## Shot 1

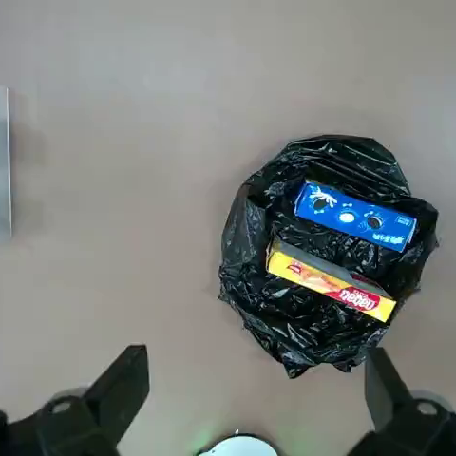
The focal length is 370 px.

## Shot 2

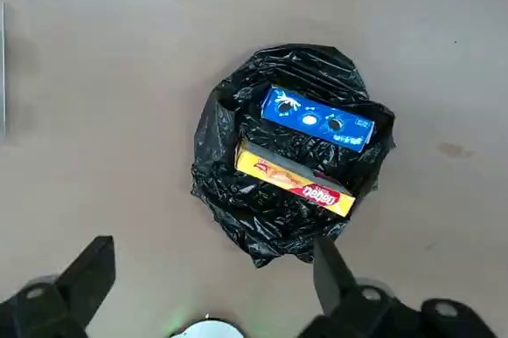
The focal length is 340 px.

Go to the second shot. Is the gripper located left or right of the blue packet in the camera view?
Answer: left
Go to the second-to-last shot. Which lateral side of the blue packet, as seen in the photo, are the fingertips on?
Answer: left
